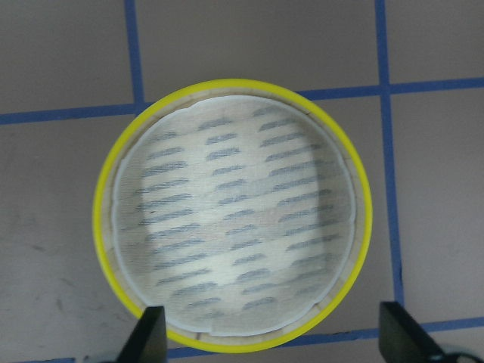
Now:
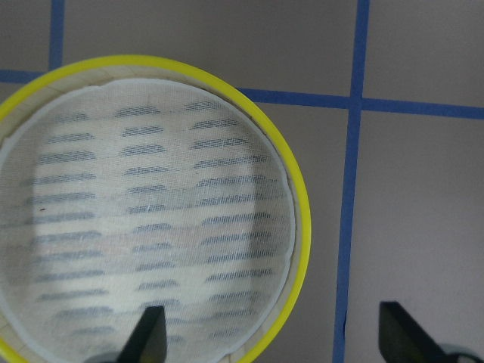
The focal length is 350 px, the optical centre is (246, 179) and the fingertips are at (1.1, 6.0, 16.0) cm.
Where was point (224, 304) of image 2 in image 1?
[304, 266]
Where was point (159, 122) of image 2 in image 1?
[233, 129]
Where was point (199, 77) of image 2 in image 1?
[267, 89]
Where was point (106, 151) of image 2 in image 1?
[195, 159]
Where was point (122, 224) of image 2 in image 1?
[215, 215]
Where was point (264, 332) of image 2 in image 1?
[344, 280]
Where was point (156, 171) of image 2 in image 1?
[236, 168]
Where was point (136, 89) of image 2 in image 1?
[212, 106]
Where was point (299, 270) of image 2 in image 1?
[366, 228]
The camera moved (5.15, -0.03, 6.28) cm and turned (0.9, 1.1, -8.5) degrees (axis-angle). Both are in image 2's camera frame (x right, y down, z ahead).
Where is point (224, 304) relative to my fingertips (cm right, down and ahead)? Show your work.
Same point in image 1: (304, 266)
Lens distortion: small
Corrected for the turn = (304, 266) rotated by (-0.9, -1.1, 8.5) degrees = (283, 279)
Shift in x = 283 − 224 = 59 px
Pixels from centre = 283 − 246 = 37 px
Depth = (focal length × move right − pixels from centre × move ahead) ÷ shift = (350 × 5.15 − 37 × 6.28) ÷ 59 = (1802.5 − 232.36) ÷ 59 = 1570.14 ÷ 59 = 26.6 cm
Right of the camera = (x − centre x) × depth ÷ focal length = (224 − 246) × 26.6 ÷ 350 = -1.7 cm
Down from the camera = (y − centre y) × depth ÷ focal length = (304 − 179) × 26.6 ÷ 350 = 9.5 cm
From the fingertips = (right, down, depth) − fingertips = (-1.7, 9.5, 26.6) − (1.1, 6.0, 16.0) = (-2.8, 3.5, 10.6) cm
If I closed now, would that point be between the fingertips? no
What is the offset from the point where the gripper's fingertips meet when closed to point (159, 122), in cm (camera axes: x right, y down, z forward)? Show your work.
Same point in image 1: (233, 129)
Lens distortion: small
Corrected for the turn = (233, 129) rotated by (-0.9, -1.1, 8.5) degrees = (233, 133)
Shift in x = 233 − 159 = 74 px
Pixels from centre = 233 − 246 = -13 px
Depth = (focal length × move right − pixels from centre × move ahead) ÷ shift = (350 × 5.15 − (-13) × 6.28) ÷ 74 = (1802.5 − (-81.64)) ÷ 74 = 1884.14 ÷ 74 = 25.5 cm
Right of the camera = (x − centre x) × depth ÷ focal length = (159 − 246) × 25.5 ÷ 350 = -6.3 cm
Down from the camera = (y − centre y) × depth ÷ focal length = (122 − 179) × 25.5 ÷ 350 = -4.2 cm
From the fingertips = (right, down, depth) − fingertips = (-6.3, -4.2, 25.5) − (1.1, 6.0, 16.0) = (-7.4, -10.2, 9.5) cm
If I closed now, would that point be between the fingertips? no
